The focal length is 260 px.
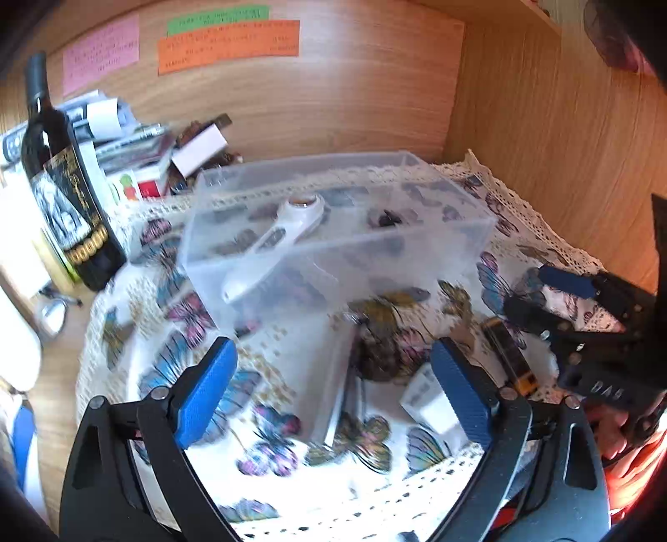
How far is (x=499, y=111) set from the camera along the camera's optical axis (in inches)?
12.20

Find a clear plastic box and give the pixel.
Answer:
(375, 267)

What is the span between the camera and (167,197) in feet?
0.85

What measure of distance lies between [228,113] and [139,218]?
7.77 inches

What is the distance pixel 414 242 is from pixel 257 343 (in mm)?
140

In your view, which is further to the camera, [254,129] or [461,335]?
[254,129]

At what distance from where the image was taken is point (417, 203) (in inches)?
13.58

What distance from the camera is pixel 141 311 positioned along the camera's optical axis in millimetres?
188

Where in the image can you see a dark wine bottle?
(63, 188)

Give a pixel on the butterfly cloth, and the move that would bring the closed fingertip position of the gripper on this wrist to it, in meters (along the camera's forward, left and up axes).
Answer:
(196, 309), offset (0.065, 0.118, 0.000)

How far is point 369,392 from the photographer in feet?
0.53

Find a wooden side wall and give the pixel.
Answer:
[563, 125]

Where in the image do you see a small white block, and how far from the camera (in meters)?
(430,405), 0.121 meters

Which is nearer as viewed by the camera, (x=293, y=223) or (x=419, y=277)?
(x=419, y=277)

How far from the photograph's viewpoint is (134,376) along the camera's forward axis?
0.464ft

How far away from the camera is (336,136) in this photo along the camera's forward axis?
0.40 metres

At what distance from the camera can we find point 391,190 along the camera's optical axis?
367mm

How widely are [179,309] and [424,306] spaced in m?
0.22

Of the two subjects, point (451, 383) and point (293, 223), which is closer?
point (451, 383)

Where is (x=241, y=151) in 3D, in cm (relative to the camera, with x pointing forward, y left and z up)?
(35.4, 14.5, 18.5)

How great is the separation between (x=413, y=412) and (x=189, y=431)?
4.76 inches

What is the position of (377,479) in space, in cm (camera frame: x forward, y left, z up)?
(11.5, -2.6, -12.7)
